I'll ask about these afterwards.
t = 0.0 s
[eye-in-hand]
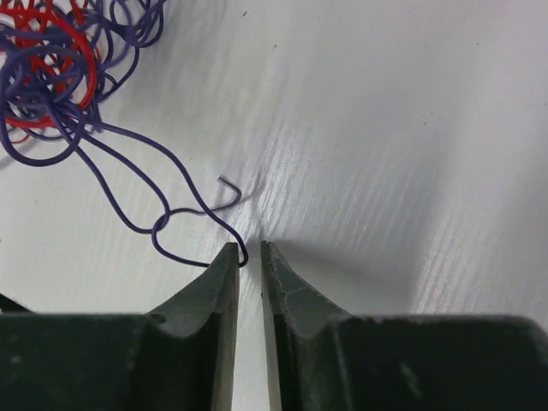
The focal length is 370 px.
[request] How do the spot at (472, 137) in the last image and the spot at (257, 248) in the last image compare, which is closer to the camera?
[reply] the spot at (472, 137) in the last image
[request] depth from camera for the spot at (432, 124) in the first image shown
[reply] roughly 5.3 inches
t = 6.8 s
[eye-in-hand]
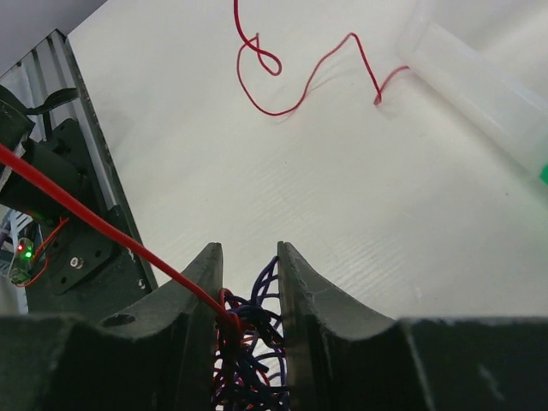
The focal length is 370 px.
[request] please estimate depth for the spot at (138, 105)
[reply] roughly 14.9 inches
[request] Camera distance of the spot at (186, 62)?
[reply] roughly 14.8 inches
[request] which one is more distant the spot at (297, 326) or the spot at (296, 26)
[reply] the spot at (296, 26)
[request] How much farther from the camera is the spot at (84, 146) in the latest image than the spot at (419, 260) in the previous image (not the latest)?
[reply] 9.3 inches
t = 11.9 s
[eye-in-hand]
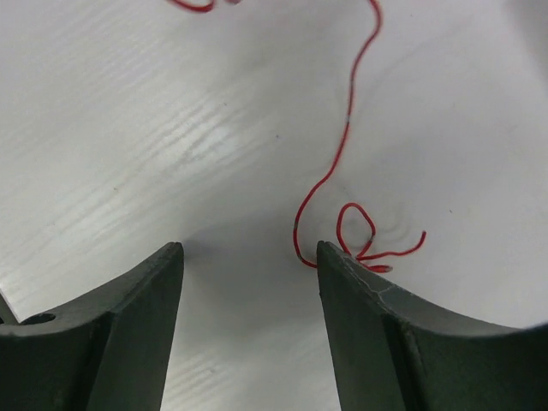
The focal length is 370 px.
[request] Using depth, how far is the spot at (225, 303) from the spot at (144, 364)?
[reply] roughly 2.4 inches
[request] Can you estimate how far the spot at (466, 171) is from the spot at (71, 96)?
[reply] roughly 6.6 inches
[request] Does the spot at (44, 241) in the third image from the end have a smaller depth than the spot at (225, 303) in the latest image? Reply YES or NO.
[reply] NO
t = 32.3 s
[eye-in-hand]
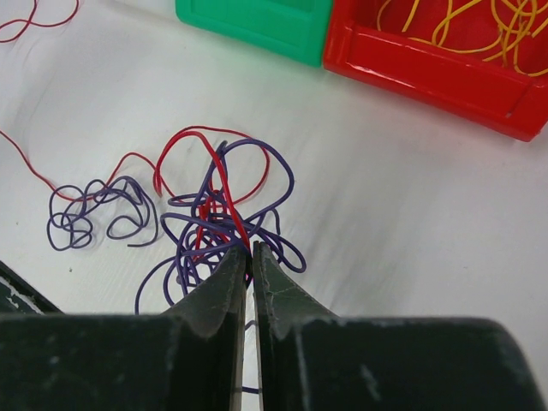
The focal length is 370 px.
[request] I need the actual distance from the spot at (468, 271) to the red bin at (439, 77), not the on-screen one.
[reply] roughly 4.1 inches
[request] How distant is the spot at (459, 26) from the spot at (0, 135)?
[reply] roughly 15.1 inches
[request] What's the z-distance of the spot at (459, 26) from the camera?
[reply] roughly 8.9 inches
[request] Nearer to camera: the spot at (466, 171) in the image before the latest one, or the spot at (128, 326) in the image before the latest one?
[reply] the spot at (128, 326) in the image before the latest one
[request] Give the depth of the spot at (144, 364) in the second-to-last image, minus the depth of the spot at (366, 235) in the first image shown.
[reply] -1.9 inches
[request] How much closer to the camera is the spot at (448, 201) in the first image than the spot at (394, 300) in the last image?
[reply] 3.0 inches
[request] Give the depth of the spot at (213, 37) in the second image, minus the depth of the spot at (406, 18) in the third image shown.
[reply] 8.7 inches
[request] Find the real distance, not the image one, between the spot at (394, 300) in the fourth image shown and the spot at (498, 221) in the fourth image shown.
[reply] roughly 2.8 inches
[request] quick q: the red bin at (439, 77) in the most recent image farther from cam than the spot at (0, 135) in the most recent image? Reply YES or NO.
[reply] NO
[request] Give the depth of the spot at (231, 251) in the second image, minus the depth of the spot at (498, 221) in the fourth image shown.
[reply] 2.5 inches
